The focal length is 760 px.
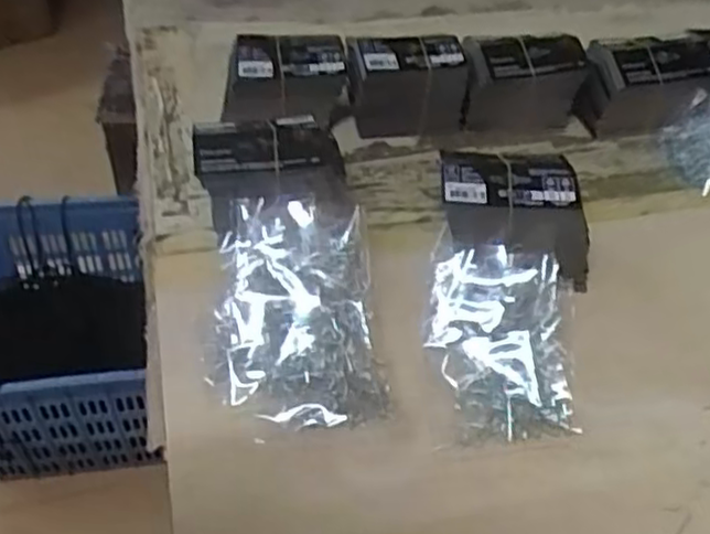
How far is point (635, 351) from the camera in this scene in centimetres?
52.6

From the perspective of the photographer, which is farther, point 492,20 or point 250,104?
point 492,20

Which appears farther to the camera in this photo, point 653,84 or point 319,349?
point 653,84

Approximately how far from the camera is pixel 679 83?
0.69 m

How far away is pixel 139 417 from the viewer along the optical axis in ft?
3.60

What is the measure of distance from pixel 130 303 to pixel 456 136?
83.2cm

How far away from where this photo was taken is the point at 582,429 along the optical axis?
1.555 feet

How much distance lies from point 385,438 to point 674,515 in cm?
17.2

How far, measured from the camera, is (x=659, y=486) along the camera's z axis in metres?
0.45

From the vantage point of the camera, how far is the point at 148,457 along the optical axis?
1186mm

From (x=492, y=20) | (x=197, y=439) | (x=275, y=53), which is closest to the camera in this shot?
(x=197, y=439)

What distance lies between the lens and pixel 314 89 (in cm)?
67.6

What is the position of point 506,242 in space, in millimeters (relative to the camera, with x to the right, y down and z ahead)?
(107, -18, 536)

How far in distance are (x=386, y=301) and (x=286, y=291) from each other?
0.245 feet

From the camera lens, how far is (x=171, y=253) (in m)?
0.59

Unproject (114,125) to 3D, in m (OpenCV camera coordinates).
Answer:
(-0.379, -0.223, 1.192)

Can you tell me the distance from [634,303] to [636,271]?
34mm

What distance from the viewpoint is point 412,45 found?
68.1 centimetres

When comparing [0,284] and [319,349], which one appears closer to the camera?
[319,349]

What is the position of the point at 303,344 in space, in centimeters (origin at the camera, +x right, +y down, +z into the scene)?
(-3.3, 5.1, 49.4)

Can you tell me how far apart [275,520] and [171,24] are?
61.3 cm

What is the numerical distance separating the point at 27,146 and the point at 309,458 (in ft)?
5.46

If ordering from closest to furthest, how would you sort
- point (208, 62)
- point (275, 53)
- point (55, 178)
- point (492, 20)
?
point (275, 53) < point (208, 62) < point (492, 20) < point (55, 178)
